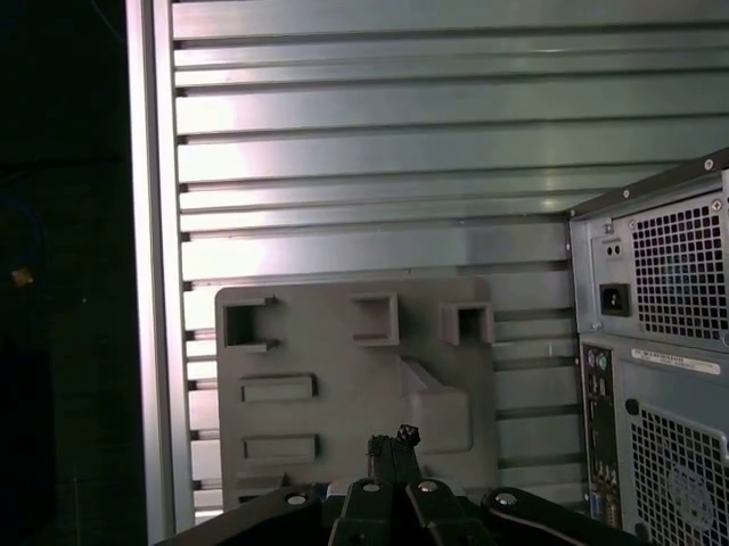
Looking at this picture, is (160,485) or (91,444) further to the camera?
(91,444)

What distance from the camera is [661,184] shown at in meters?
0.254

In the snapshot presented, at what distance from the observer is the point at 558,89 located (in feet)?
1.229

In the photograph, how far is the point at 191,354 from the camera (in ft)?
1.181

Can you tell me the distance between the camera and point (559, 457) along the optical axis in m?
0.365

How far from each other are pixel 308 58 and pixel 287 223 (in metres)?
0.138

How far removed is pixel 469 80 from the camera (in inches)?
14.68

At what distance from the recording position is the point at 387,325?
34.2 cm

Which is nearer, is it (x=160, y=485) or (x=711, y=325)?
(x=711, y=325)

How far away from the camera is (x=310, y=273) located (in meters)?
0.364

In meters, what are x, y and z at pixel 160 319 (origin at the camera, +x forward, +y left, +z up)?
(0.363, 0.164, -0.032)

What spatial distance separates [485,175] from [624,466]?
0.237 meters

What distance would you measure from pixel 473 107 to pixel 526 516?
34.1 cm

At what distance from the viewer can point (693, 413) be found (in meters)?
0.242

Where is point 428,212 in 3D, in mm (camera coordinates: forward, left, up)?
(368, -54, 55)

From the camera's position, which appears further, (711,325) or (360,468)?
(360,468)

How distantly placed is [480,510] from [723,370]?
18.9cm
